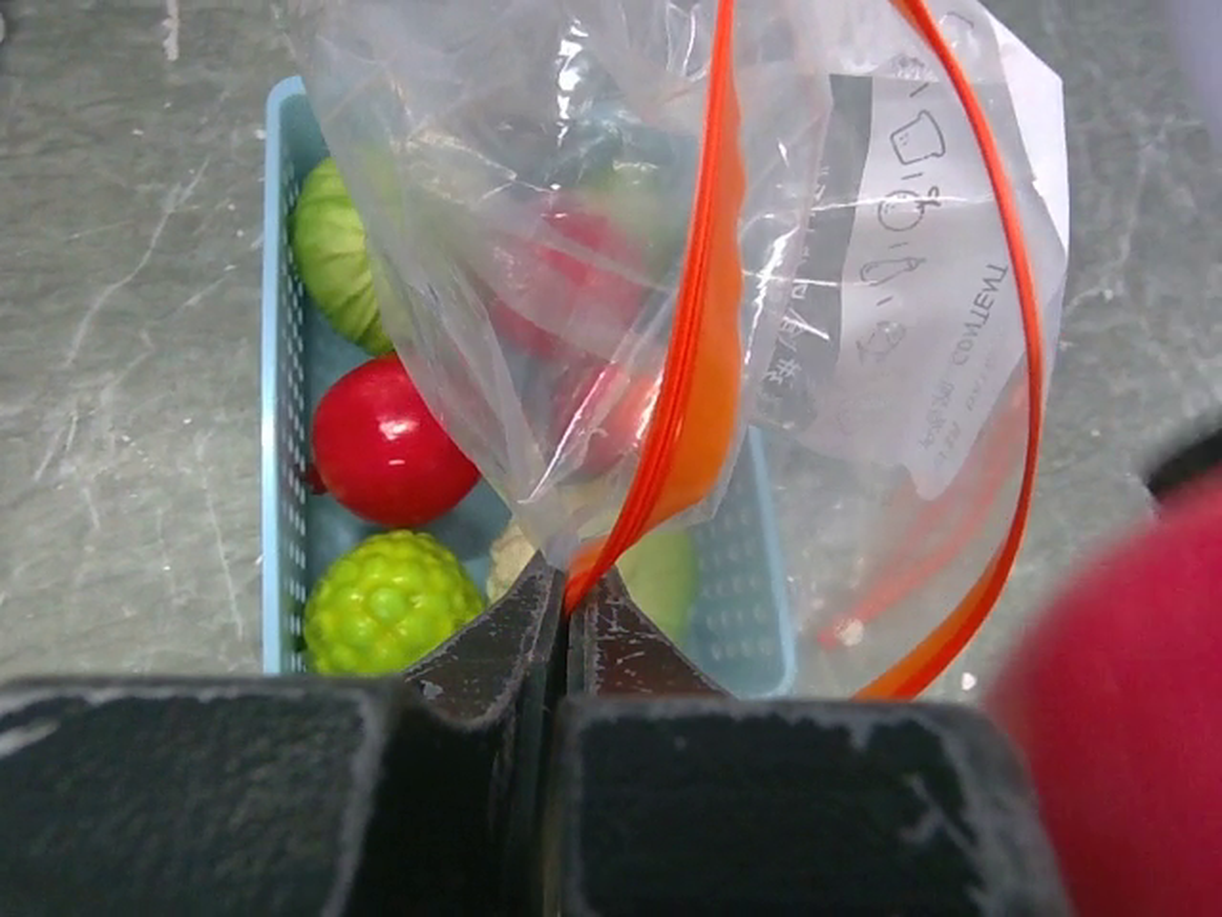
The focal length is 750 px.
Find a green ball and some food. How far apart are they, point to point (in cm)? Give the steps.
Green ball: pixel (325, 224), depth: about 31.2 cm
Food: pixel (396, 597), depth: about 28.9 cm
Difference in the image plane: about 15.6 cm
Depth difference = 31.2 - 28.9 = 2.3 cm
Total distance = sqrt(difference in the image plane^2 + depth difference^2) = sqrt(15.6^2 + 2.3^2) = 15.8 cm
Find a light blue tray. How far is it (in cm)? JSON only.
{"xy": [739, 639], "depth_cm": 35.4}
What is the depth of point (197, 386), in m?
0.358
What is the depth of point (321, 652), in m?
0.291
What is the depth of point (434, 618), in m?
0.291
